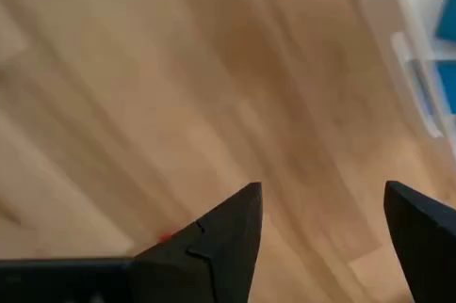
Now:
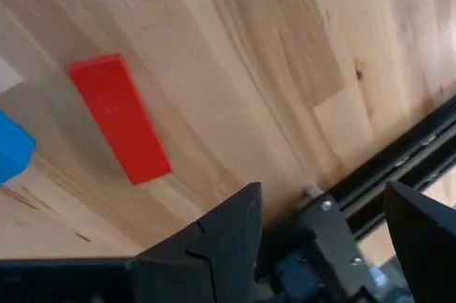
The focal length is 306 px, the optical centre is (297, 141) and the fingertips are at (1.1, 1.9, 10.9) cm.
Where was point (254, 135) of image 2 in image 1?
[292, 282]
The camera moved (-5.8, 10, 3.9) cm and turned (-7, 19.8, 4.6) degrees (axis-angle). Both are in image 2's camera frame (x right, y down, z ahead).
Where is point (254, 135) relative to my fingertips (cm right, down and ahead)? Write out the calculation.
In image 1: (292, 282)
Lens distortion: small
Corrected for the turn = (292, 282) rotated by (7, -19.8, -4.6) degrees = (195, 250)
Disparity in y = 250 - 135 = 115 px
Pixels from centre = 250 - 141 = 109 px
Depth = (focal length * move down - pixels from centre * move ahead) / disparity = (306 * 10 - 109 * 3.9) / 115 = (3060 - 425.1) / 115 = 2634.9 / 115 = 22.9 cm
Right of the camera = (x - centre x) * depth / focal length = (254 - 297) * 22.9 / 306 = -3.2 cm
Down from the camera = (y - centre y) * depth / focal length = (135 - 141) * 22.9 / 306 = -0.4 cm
Offset = (right, down, depth) - fingertips = (-3.2, -0.4, 22.9) - (1.1, 1.9, 10.9) = (-4.3, -2.3, 12.0) cm
If I closed now, would that point be between the fingertips? no
